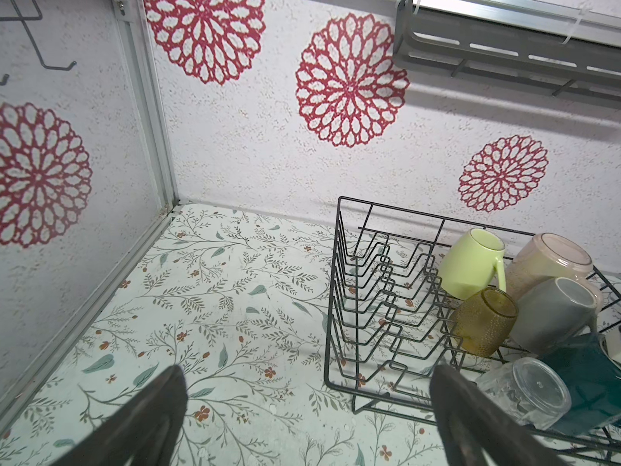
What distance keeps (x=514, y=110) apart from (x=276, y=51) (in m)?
0.455

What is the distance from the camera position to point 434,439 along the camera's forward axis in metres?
0.331

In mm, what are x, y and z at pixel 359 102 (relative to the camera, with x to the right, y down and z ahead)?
(94, -235, 500)

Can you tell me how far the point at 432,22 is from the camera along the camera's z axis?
1.256ft

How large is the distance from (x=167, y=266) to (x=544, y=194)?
2.634ft

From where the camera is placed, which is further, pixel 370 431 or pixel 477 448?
pixel 370 431

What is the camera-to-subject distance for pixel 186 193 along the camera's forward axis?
2.121ft

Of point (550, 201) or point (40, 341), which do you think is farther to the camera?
point (550, 201)

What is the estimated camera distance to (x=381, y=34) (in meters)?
0.435

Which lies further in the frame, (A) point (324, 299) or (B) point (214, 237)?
(B) point (214, 237)

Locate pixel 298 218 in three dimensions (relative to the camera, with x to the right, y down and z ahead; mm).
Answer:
(-32, -35, 661)

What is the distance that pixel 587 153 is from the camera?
1.716 feet

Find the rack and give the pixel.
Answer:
(339, 242)

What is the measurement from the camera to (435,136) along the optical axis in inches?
20.79

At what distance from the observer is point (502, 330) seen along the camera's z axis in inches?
14.47

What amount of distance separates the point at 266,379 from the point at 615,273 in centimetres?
91.5

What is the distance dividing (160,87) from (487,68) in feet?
1.849

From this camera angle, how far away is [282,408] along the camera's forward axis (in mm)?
333
